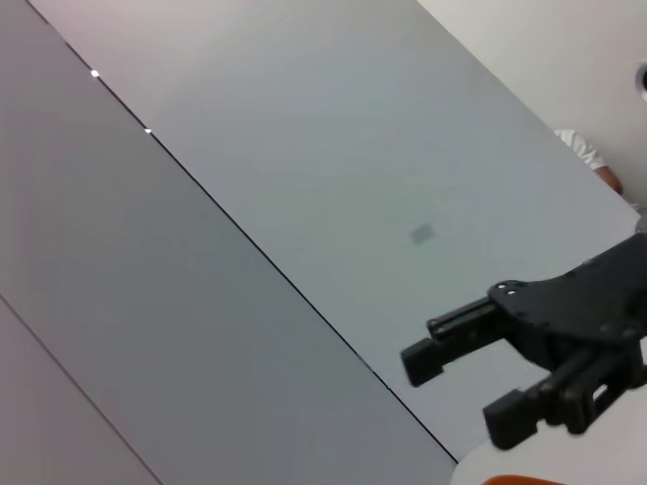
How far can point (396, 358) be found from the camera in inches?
33.90

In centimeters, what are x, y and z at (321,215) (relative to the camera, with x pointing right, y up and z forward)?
(0.7, 4.2, 85.7)

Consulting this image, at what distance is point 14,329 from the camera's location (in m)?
0.559

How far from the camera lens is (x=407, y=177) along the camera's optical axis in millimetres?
804

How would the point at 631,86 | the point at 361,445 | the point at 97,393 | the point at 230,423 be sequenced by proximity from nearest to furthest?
1. the point at 97,393
2. the point at 230,423
3. the point at 361,445
4. the point at 631,86

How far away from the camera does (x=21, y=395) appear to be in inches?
20.50

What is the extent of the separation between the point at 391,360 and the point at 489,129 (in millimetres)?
339

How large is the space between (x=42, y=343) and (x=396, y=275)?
0.451 metres

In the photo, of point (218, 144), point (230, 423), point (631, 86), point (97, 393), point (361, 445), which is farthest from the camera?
point (631, 86)

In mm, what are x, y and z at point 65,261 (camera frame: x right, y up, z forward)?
(-264, -17, 651)

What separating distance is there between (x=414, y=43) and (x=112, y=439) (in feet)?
1.853

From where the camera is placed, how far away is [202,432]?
615mm

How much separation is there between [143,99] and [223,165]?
0.515ft

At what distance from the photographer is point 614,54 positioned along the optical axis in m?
1.657

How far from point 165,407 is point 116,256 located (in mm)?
194

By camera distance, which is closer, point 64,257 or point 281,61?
point 64,257

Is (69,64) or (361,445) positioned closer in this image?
(361,445)

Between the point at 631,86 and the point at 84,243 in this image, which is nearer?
the point at 84,243

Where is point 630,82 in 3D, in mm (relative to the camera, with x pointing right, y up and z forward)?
(837, 436, 1660)

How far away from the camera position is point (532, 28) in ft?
5.573

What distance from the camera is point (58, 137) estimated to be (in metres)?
0.771

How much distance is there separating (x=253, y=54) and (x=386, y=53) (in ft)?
0.610

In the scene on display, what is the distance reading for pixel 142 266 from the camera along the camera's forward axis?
722 mm
